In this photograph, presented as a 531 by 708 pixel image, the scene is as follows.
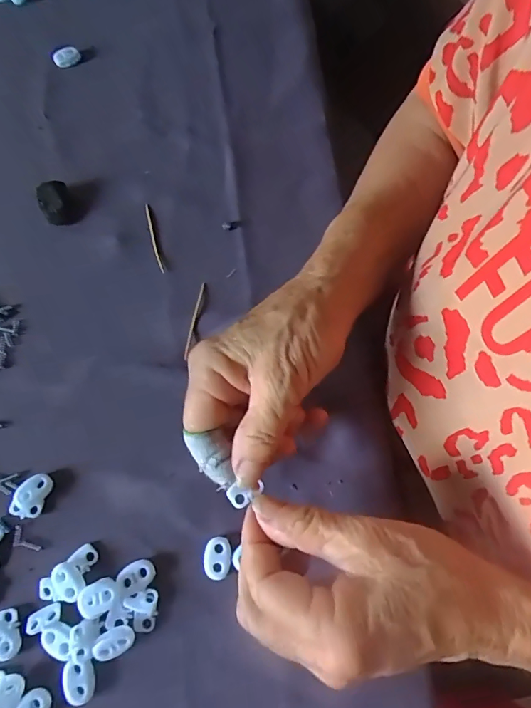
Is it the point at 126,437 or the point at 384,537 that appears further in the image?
the point at 126,437

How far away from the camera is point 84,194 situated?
33.2cm

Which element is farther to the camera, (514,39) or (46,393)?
(46,393)

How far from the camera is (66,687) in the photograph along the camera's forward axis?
229 millimetres

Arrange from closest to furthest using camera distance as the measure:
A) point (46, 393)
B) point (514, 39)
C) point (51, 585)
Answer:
point (514, 39)
point (51, 585)
point (46, 393)

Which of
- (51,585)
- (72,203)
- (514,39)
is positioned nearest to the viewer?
(514,39)

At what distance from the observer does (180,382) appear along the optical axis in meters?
0.29

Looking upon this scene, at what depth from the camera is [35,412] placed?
28.1 centimetres

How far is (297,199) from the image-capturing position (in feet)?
1.13

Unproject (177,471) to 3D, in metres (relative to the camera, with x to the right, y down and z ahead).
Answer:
(-0.055, 0.073, 0.271)

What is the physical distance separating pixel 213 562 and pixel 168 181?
0.28 m

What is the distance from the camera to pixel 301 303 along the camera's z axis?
219 millimetres

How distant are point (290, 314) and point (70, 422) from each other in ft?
0.54

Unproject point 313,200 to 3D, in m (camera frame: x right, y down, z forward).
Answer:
(0.038, -0.122, 0.346)

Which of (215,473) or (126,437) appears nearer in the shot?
(215,473)

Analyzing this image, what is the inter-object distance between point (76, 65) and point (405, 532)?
1.438ft

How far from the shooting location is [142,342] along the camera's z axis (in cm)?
29.7

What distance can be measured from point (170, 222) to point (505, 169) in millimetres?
225

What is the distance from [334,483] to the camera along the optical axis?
27.9 cm

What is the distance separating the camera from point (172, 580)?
25.4 cm

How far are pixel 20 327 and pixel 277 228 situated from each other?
198 millimetres

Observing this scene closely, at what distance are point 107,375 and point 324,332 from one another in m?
0.15

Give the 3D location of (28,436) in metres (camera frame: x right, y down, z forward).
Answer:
(-0.151, 0.052, 0.276)
